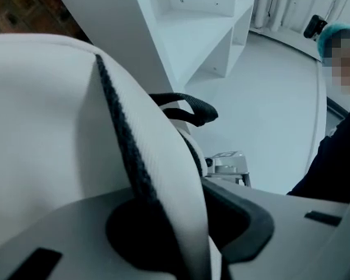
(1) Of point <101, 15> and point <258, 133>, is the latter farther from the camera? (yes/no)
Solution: Yes.
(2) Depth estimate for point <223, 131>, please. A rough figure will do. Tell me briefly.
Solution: 78cm.
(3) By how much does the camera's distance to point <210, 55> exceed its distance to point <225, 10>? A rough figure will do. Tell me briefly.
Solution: Estimated 21cm.
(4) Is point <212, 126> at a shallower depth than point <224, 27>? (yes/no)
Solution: No.
